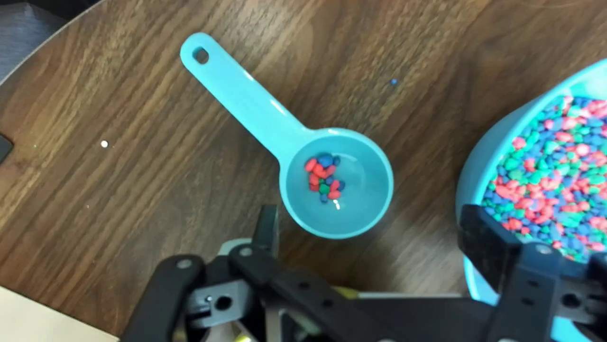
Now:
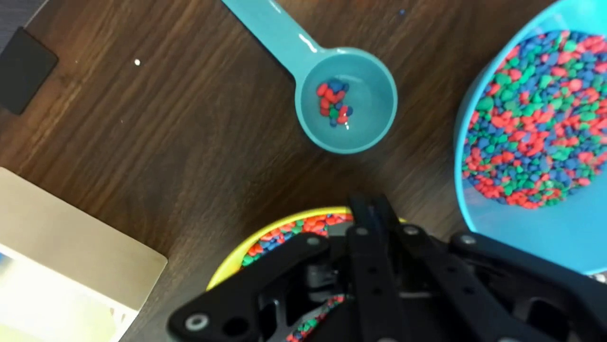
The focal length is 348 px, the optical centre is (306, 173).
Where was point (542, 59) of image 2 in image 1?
[546, 125]
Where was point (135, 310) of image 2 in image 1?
out of view
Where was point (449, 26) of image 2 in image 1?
[444, 92]
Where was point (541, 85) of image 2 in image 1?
[546, 151]
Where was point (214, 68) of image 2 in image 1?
[190, 145]
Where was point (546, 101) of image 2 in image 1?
[552, 167]
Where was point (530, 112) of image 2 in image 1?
[537, 180]
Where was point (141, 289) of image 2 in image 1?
out of view
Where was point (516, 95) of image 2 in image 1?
[521, 163]
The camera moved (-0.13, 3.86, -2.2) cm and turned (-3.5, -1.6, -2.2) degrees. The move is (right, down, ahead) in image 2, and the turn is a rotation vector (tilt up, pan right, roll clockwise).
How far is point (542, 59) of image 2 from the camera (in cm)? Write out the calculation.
In image 1: (546, 125)
Lens distortion: small
With the camera's turn undone = (546, 125) rotated by (3.5, 1.6, 2.2) degrees = (565, 112)
Shift in y = 112 - 59 = 53 px
Pixels from centre = 112 - 173 = -61 px
Depth = (focal length * move down - pixels from centre * move ahead) / shift = (348 * 3.86 - (-61) * (-2.2)) / 53 = (1343.28 - 134.2) / 53 = 1209.08 / 53 = 22.8 cm
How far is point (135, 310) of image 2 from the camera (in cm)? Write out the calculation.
In image 1: out of view, so can't triangulate
Estimated depth ~ 22.0 cm
